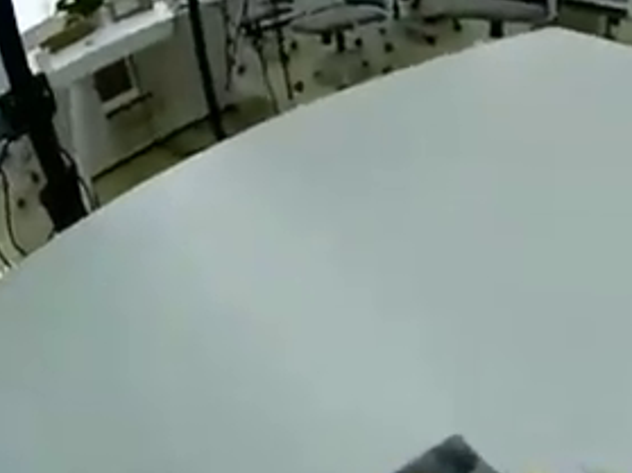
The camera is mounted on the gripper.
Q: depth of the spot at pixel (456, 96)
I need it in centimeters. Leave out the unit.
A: 49.0
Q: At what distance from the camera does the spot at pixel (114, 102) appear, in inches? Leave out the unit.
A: 128.4
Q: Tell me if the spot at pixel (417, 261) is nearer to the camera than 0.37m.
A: yep
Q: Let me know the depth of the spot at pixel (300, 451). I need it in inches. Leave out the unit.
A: 8.2
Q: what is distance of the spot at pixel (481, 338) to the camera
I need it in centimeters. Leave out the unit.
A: 23.2
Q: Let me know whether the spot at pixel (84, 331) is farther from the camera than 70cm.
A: nope
